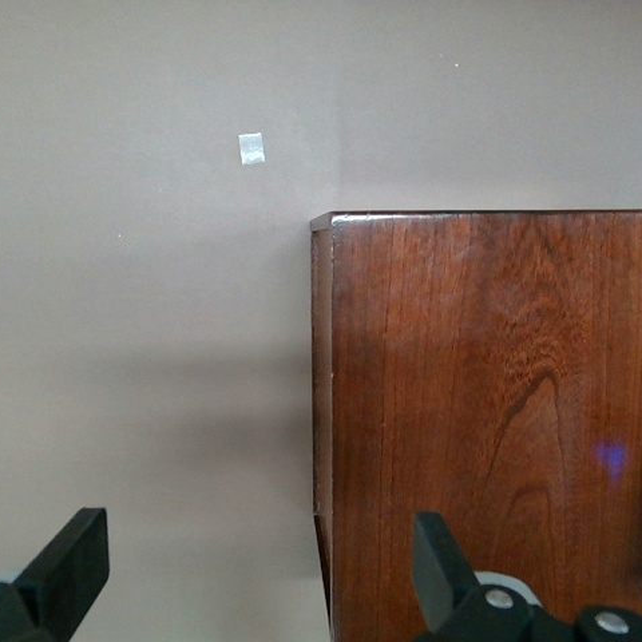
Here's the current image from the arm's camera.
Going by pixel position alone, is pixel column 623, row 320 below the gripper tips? no
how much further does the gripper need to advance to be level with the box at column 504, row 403 approximately 21.0 cm
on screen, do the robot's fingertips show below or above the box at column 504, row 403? below
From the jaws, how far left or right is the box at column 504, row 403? right: 16.2 cm
